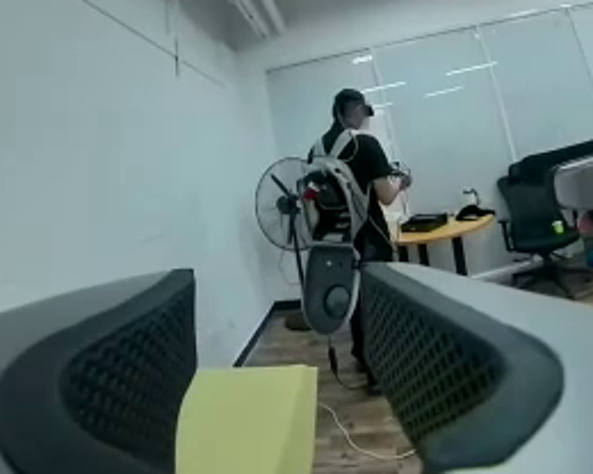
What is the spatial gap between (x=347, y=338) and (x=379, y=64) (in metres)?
2.39

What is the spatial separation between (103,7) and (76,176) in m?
0.81

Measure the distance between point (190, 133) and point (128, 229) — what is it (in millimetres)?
866

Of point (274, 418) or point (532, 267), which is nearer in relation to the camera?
point (274, 418)

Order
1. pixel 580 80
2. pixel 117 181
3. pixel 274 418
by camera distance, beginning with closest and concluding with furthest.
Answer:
pixel 274 418, pixel 117 181, pixel 580 80

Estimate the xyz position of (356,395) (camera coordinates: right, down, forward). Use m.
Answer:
(0.336, 0.906, 2.023)

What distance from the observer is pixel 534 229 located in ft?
8.80

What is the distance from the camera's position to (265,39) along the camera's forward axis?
3.00m

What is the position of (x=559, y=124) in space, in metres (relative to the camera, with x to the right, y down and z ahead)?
(2.579, -0.886, 2.807)

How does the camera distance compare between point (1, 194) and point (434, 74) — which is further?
point (434, 74)

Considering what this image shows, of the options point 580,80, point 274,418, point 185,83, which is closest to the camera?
point 274,418

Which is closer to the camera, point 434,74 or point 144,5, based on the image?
point 144,5

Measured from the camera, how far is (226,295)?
2.38 metres

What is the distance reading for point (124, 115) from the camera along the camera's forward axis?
137.1 cm

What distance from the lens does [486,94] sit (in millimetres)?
2849

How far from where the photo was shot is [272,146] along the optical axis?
10.408ft

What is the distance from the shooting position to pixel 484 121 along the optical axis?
289.8 cm

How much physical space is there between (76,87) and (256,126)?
2194 millimetres

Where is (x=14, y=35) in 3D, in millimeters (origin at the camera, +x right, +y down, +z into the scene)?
(-900, -557, 751)

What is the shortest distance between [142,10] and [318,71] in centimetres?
192.6

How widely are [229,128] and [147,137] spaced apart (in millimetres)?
1260

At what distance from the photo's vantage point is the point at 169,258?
172.2 cm

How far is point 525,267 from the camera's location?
300.4 centimetres
